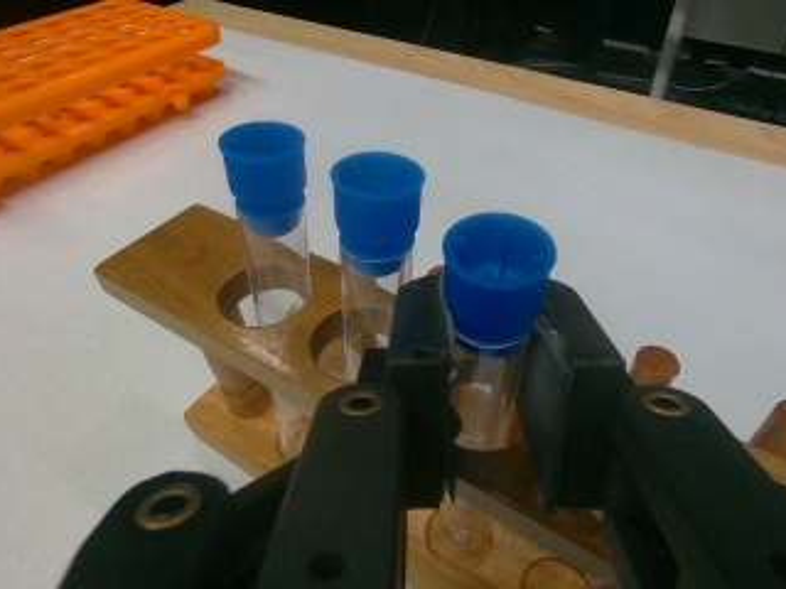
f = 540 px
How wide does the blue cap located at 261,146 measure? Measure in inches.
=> 0.6 inches.
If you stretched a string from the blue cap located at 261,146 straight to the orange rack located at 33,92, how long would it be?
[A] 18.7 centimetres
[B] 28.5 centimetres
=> [B] 28.5 centimetres
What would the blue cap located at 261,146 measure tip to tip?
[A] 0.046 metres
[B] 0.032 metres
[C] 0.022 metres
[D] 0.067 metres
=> [C] 0.022 metres
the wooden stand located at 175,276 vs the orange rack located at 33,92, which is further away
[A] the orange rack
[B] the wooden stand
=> [A] the orange rack
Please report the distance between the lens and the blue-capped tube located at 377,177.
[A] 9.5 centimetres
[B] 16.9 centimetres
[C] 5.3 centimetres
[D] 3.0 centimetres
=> [A] 9.5 centimetres
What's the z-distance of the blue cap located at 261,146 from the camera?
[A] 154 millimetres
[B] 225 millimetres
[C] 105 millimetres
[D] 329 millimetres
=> [C] 105 millimetres
